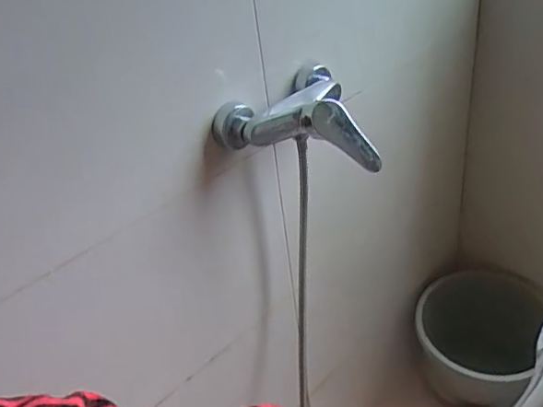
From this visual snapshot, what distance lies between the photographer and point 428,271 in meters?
1.256

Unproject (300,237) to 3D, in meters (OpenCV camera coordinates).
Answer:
(0.044, 0.052, 0.845)

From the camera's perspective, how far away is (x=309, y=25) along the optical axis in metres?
0.711

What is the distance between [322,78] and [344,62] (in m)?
0.170

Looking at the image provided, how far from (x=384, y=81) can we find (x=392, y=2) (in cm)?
17.3

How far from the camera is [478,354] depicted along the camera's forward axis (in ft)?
3.795

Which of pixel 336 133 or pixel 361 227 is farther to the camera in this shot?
pixel 361 227

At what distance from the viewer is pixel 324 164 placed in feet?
2.422

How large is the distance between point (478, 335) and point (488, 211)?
27.4cm

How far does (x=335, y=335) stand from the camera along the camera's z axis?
107.3 cm

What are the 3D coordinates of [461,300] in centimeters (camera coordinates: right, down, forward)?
(41.8, 21.4, 118.1)

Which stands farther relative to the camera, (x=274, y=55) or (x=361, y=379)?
(x=361, y=379)

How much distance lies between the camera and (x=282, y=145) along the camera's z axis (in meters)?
0.697

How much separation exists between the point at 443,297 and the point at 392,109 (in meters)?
0.447

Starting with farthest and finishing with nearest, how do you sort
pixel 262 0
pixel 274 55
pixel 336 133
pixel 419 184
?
1. pixel 419 184
2. pixel 274 55
3. pixel 336 133
4. pixel 262 0

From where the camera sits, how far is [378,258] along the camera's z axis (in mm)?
1078

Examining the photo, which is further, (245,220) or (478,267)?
(478,267)

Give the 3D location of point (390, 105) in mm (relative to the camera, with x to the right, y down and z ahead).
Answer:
(232, -191, 1054)

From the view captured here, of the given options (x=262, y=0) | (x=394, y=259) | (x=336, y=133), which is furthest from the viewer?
(x=394, y=259)

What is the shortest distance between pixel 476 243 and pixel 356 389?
0.428 metres

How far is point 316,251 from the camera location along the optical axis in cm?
90.5

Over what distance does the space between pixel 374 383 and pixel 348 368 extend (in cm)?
10.8

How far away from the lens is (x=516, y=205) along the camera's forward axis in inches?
44.82
